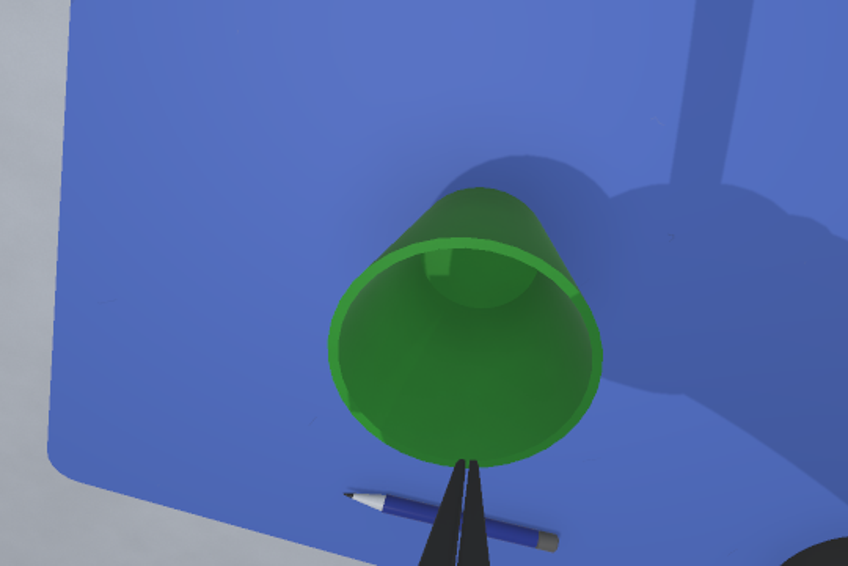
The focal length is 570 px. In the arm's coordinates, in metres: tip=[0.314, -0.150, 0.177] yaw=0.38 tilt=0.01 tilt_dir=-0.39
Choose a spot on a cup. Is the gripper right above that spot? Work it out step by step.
Cup: at (467, 337)
Where the gripper would land: (487, 271)
Error right in the image ~ -0.008 m
Error up in the image ~ -0.020 m
Image right, in the arm's axes = (cos(yaw), sin(yaw)) = (cos(0.38), sin(0.38)) = (0.929, 0.371)
Image up, in the arm's axes = (-sin(yaw), cos(yaw)) = (-0.371, 0.929)
Move = error right * image right + error up * image up = -0.008 * (0.929, 0.371) + (-0.020) * (-0.371, 0.929) = (0.000, -0.022) m
New position = tip + move = (0.314, -0.150) + (0.000, -0.022) = (0.314, -0.172) m
Length of the move = sqrt(0.000**2 + (-0.022)**2) = 0.022 m
Lined up (within 0.02 m)? 0.022 >= 0.02, so no
